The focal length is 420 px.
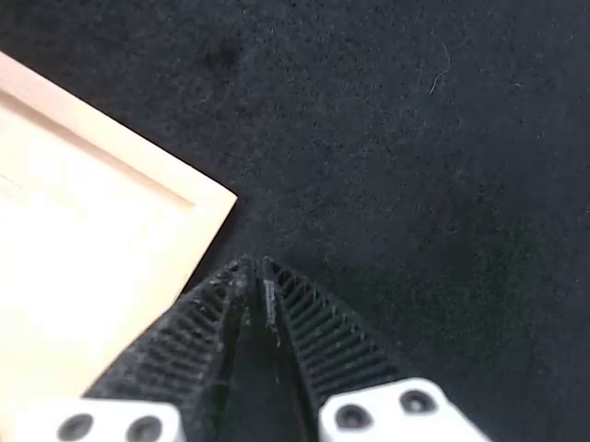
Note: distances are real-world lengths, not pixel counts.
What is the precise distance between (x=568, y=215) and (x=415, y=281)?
7.6 cm

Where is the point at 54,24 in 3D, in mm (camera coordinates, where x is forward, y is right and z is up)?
(136, -76, 62)

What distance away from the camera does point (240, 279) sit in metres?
0.12

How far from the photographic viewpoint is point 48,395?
12.5 cm

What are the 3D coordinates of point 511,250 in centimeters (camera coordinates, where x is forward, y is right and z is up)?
(16.8, 8.8, -1.4)

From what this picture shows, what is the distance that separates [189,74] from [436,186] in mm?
100

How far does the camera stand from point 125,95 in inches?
5.47

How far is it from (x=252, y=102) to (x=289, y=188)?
3.3cm

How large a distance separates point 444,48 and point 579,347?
0.13 m

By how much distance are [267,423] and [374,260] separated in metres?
0.07

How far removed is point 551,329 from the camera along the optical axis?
0.557 ft

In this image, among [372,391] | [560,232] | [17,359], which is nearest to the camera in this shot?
[372,391]

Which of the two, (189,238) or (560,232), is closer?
(189,238)

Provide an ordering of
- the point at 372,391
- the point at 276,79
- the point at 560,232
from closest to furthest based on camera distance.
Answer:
the point at 372,391 → the point at 276,79 → the point at 560,232

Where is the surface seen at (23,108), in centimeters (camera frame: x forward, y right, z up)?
(12.9, -8.2, 3.3)

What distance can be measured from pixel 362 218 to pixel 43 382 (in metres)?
0.12

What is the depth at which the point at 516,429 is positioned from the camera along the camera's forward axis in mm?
163

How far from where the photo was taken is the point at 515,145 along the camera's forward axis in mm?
172

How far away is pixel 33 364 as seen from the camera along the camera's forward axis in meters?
0.12

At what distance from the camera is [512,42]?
17.6 cm

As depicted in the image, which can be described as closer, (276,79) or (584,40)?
(276,79)

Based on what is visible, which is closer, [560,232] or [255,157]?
[255,157]

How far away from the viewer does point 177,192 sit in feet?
0.45
